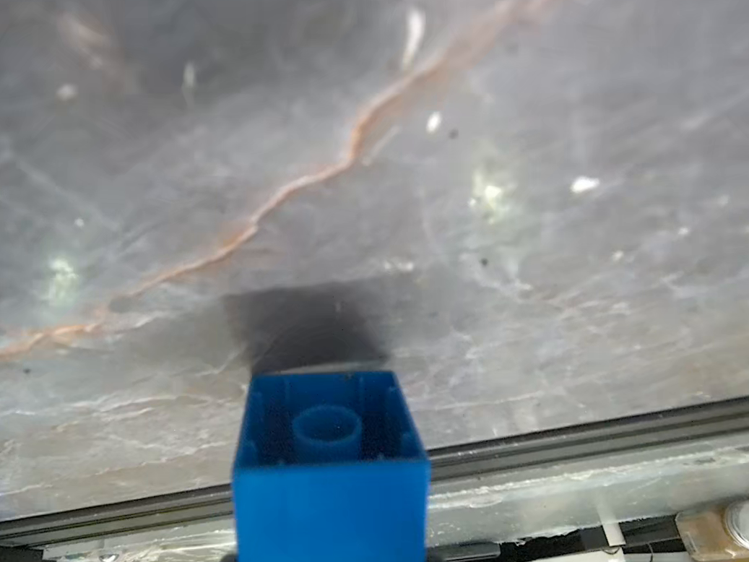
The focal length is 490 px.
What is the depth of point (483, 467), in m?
0.207
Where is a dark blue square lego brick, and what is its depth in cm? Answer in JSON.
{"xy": [330, 471], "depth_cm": 7.7}
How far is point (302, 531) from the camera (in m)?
0.079
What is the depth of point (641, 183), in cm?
6.7
